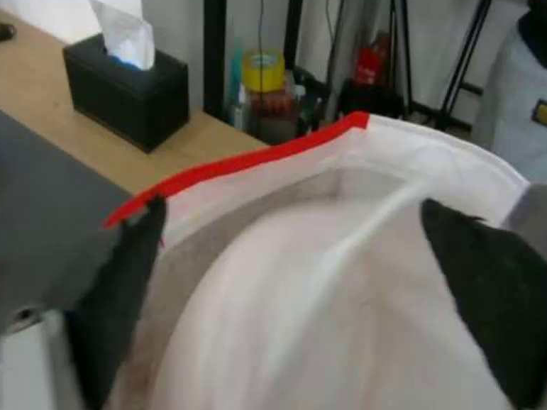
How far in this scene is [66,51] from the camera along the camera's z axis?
631 millimetres

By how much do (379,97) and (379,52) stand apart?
0.37 meters

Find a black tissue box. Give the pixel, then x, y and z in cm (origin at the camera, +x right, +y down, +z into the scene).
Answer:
[126,91], at (-25.5, -14.8, 59.5)

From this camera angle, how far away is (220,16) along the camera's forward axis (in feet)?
2.65

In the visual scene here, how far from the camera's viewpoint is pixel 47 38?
84.8 centimetres

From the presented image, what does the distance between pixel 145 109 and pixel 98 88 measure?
0.10 meters

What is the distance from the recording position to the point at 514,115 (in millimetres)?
673

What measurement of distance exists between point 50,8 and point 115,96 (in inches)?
16.18

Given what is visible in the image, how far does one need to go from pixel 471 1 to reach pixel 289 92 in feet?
6.17

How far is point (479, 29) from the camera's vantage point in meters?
1.55

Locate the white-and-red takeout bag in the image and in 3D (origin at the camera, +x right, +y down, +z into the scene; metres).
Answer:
(424, 149), at (0.086, -0.024, 0.196)

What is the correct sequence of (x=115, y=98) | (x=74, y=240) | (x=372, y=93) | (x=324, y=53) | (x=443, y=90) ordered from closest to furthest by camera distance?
(x=74, y=240)
(x=115, y=98)
(x=324, y=53)
(x=372, y=93)
(x=443, y=90)

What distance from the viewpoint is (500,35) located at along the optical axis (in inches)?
82.12

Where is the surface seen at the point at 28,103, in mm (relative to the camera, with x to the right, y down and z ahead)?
(-493, -154, 684)

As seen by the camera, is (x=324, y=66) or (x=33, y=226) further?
(x=324, y=66)

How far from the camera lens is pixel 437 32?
2.37 meters

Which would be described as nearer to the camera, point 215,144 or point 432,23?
point 215,144

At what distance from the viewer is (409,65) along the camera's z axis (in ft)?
7.61

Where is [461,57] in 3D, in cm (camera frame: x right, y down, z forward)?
(89.0, -52.6, 163.7)
